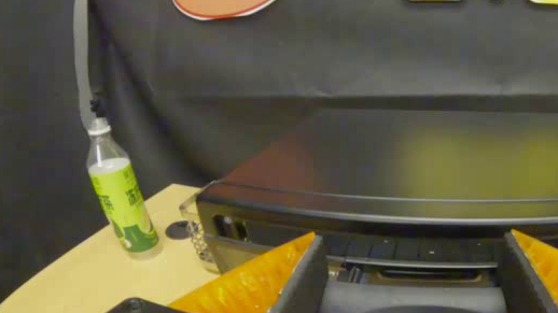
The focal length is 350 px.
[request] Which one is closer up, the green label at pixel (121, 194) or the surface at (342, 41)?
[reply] The green label at pixel (121, 194)
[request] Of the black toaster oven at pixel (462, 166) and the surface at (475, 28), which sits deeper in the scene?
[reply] The surface at (475, 28)
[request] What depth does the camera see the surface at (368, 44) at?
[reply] 504 millimetres
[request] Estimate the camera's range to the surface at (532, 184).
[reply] 156 millimetres
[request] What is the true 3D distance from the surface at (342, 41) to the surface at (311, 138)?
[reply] 303 millimetres
